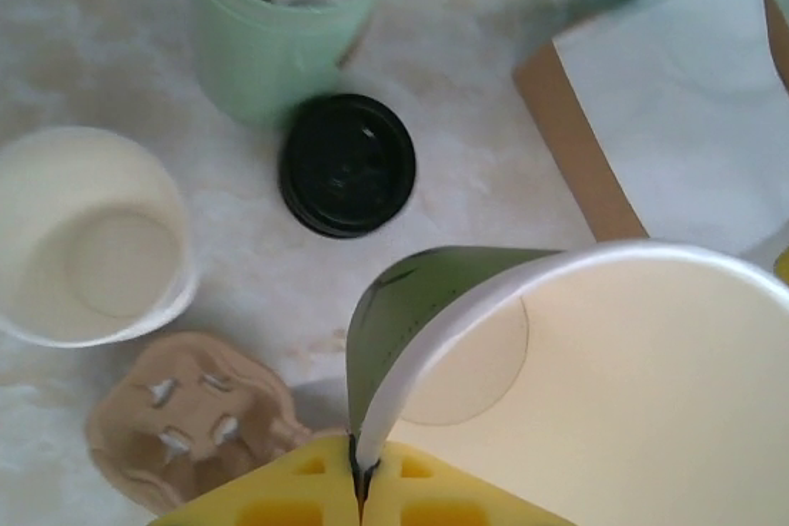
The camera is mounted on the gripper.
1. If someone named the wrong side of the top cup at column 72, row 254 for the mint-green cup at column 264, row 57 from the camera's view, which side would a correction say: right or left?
Right
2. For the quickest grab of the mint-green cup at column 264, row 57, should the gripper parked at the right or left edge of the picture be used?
Left
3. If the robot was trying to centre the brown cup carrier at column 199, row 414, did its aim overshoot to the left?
No
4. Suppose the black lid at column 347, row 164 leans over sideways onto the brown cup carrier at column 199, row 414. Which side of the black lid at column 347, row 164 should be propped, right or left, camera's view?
Left
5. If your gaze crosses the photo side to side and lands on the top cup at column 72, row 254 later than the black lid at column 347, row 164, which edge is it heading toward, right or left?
Left
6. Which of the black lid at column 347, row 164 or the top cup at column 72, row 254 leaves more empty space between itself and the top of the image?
The top cup
